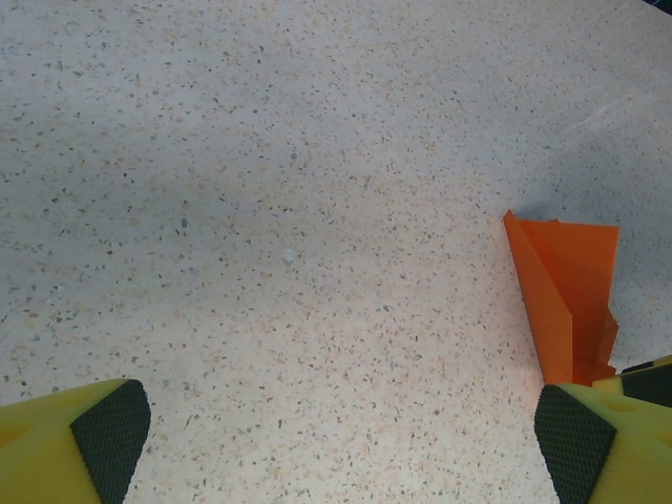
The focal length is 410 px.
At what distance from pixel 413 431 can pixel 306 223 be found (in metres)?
0.147

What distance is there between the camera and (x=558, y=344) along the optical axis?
286mm

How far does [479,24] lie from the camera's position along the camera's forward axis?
0.397m

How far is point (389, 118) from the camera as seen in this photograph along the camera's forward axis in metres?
0.317

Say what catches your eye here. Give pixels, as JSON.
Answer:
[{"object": "plane", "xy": [562, 294]}]

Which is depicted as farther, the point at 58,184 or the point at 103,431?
the point at 58,184

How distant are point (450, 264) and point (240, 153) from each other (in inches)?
6.58

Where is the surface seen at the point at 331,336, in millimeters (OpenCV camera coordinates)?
(-3, 52, 250)

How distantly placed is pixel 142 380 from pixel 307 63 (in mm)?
238

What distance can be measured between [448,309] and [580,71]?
34.2 cm

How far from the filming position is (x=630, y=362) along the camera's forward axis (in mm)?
350

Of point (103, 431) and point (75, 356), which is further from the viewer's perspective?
point (75, 356)

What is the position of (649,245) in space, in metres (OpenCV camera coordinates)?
(0.316, -0.006, 0.408)

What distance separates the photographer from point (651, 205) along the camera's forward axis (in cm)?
42.9

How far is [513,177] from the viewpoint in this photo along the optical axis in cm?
35.5

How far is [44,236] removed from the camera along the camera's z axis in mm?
205

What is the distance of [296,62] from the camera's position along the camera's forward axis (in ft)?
0.973

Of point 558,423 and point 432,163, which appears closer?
point 558,423
